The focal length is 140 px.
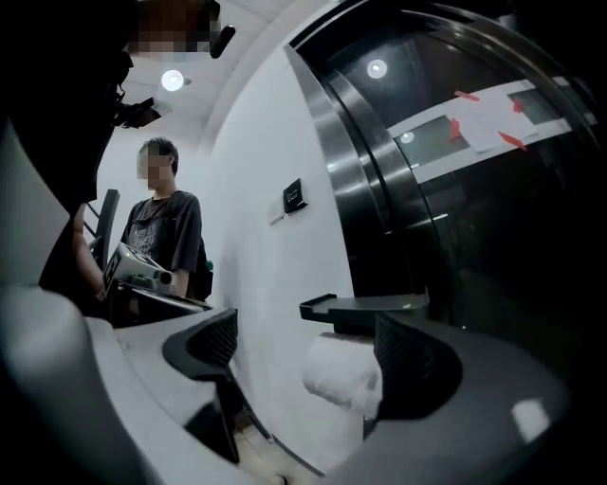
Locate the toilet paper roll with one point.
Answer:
[342, 375]

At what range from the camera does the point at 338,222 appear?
1.059 feet

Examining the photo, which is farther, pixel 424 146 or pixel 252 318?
pixel 252 318

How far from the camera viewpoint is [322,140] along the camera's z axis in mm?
314

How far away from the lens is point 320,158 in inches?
14.83

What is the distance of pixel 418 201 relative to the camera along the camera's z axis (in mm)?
336

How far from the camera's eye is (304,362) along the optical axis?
33.2 centimetres

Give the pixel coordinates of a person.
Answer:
[157,237]

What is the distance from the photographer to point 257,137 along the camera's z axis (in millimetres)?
743

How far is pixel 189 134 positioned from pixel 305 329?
4.51 metres

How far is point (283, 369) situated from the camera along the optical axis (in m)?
0.38

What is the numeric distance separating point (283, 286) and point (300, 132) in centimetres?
56.3

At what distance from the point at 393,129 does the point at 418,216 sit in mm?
341

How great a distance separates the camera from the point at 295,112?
513 millimetres

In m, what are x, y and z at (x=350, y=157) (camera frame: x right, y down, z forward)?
(0.094, -0.173, 0.263)

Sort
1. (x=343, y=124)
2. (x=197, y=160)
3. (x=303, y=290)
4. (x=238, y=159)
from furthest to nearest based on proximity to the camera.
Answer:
(x=197, y=160) → (x=238, y=159) → (x=303, y=290) → (x=343, y=124)

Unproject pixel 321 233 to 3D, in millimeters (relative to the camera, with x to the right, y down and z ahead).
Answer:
(41, -21, 358)

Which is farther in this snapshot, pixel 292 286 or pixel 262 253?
pixel 262 253

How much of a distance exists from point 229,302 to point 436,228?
97.7 cm
